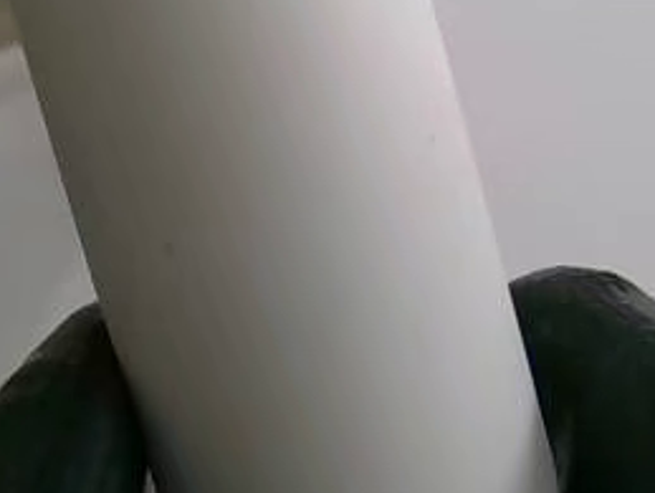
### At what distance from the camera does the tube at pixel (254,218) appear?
It's 7.2 cm away.

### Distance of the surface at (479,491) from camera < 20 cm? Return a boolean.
true

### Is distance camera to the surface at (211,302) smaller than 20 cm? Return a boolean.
true

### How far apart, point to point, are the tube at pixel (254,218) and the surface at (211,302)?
0.7 cm or so.

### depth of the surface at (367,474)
Depth: 7.2 cm.

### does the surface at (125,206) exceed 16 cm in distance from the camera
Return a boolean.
false

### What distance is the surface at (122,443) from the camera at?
It's about 7.5 cm away.

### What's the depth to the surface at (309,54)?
Estimated at 7.2 cm.

